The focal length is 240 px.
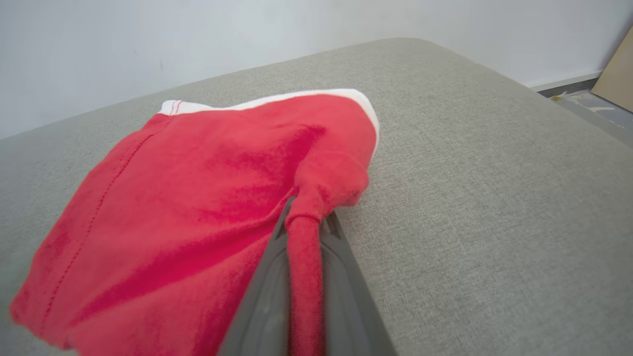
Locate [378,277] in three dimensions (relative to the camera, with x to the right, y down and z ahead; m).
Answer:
(0.033, 0.045, 0.131)

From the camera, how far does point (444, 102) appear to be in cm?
23.2

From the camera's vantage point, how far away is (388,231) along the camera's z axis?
5.79 inches

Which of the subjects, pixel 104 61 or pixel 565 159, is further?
pixel 104 61

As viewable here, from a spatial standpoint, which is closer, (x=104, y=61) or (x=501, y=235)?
(x=501, y=235)

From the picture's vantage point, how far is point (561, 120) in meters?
0.198

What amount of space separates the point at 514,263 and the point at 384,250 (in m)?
0.069

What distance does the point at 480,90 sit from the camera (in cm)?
24.4

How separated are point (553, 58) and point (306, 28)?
2.403 feet

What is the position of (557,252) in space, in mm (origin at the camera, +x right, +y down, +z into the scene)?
(133, 32, 129)

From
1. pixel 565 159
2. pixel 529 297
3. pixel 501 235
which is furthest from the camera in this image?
pixel 565 159

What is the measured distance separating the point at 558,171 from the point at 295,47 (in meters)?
0.510

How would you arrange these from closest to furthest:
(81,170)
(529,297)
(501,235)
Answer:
(529,297) → (501,235) → (81,170)

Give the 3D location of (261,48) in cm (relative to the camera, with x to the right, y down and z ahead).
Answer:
(-11.9, -30.8, 49.9)

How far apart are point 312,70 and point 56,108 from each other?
1.862ft

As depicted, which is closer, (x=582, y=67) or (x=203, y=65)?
(x=203, y=65)

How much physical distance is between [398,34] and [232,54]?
1.212 feet

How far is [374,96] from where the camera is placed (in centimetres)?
24.8

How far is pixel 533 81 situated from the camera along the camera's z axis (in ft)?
2.319

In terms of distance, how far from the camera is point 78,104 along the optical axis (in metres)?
0.483

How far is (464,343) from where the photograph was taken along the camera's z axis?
0.109 metres

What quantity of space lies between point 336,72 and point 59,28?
52.0 centimetres

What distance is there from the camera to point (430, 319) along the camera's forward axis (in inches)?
4.60
